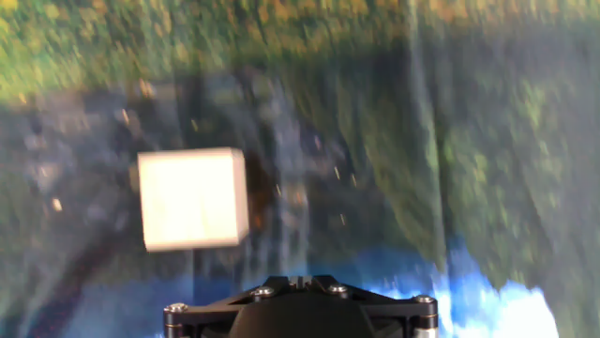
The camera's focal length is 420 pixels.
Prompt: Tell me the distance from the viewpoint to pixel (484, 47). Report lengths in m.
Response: 0.312m

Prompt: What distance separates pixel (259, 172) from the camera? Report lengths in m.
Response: 0.306m

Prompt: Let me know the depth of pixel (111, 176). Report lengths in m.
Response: 0.302m

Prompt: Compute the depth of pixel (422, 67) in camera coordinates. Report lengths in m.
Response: 0.310m

